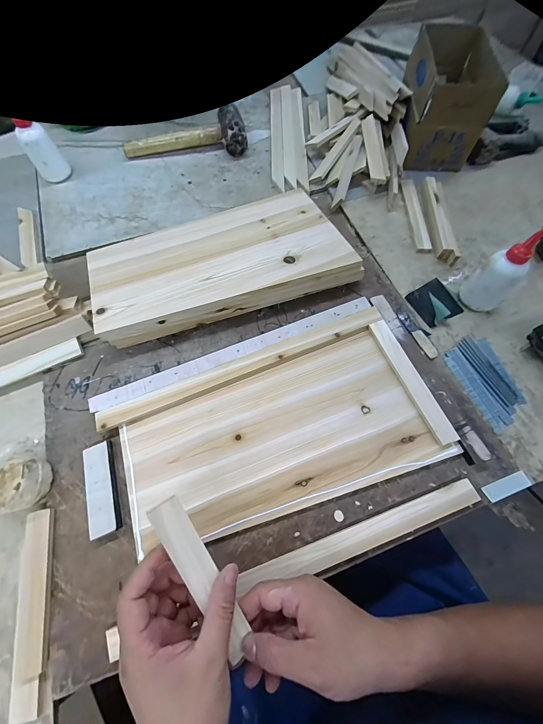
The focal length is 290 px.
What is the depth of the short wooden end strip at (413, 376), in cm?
43.6
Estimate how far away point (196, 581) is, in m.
0.257
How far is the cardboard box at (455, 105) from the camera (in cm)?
66.7
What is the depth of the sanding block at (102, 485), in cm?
38.0
